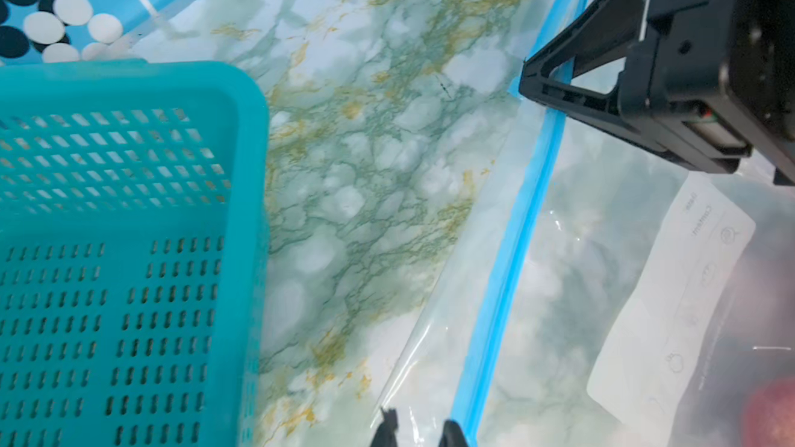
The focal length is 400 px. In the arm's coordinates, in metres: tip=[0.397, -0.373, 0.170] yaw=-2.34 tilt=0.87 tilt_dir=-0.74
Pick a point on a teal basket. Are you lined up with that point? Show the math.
Teal basket: at (43, 237)
Spot straight below the gripper: (419, 417)
Gap right in the image ≈ -0.263 m
Gap up in the image ≈ 0.107 m
Image right, in the arm's axes = (cos(yaw), sin(yaw)) = (cos(-2.34), sin(-2.34)) = (-0.696, -0.718)
Image up, in the arm's axes = (-sin(yaw), cos(yaw)) = (0.718, -0.696)
Move = gap right · image right + gap up · image up = -0.263 · (-0.696, -0.718) + 0.107 · (0.718, -0.696) = (0.260, 0.114) m
Goal = tip + move = (0.397, -0.373) + (0.260, 0.114) = (0.657, -0.259) m
Length of the move = √(0.260² + 0.114²) = 0.284 m
Lined up (within 0.02 m)? 0.284 ≥ 0.02, so no
